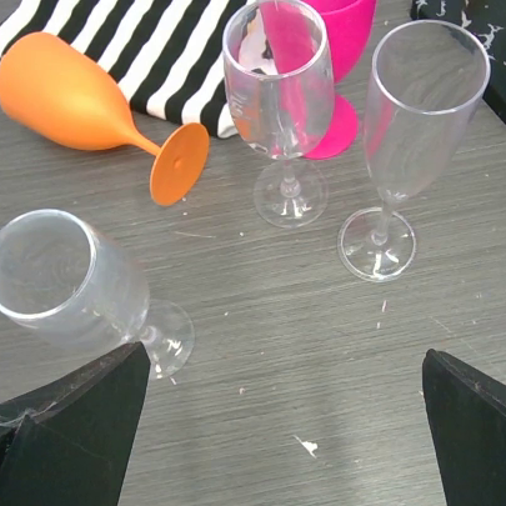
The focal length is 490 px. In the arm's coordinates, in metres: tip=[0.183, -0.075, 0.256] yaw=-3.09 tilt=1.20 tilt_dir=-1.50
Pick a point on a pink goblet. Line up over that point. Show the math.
Pink goblet: pixel (345, 25)
Going straight down, the gripper lands at: (304, 422)
Offset right in the image: about 0.030 m
Offset up in the image: about 0.229 m
Image right, in the arm's axes = (cos(yaw), sin(yaw)) = (cos(-3.09), sin(-3.09)) = (-0.999, -0.052)
Image up, in the arm's axes = (-sin(yaw), cos(yaw)) = (0.052, -0.999)
Move = offset right * image right + offset up * image up = 0.030 * (-0.999, -0.052) + 0.229 * (0.052, -0.999) = (-0.018, -0.230) m
New position = tip + move = (0.183, -0.075) + (-0.018, -0.230) = (0.165, -0.305) m
Distance to move = sqrt((-0.018)^2 + (-0.230)^2) = 0.231 m
Lined up before the move (within 0.02 m)? 0.231 >= 0.02, so no
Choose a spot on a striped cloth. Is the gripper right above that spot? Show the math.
Striped cloth: pixel (159, 46)
Going straight down, the gripper lands at: (304, 422)
Offset right in the image: about -0.144 m
Offset up in the image: about 0.361 m
Image right, in the arm's axes = (cos(yaw), sin(yaw)) = (cos(-3.09), sin(-3.09)) = (-0.999, -0.052)
Image up, in the arm's axes = (-sin(yaw), cos(yaw)) = (0.052, -0.999)
Move = offset right * image right + offset up * image up = -0.144 * (-0.999, -0.052) + 0.361 * (0.052, -0.999) = (0.163, -0.353) m
New position = tip + move = (0.183, -0.075) + (0.163, -0.353) = (0.346, -0.428) m
Distance to move = sqrt(0.163^2 + (-0.353)^2) = 0.389 m
Lined up (within 0.02 m)? 0.389 >= 0.02, so no
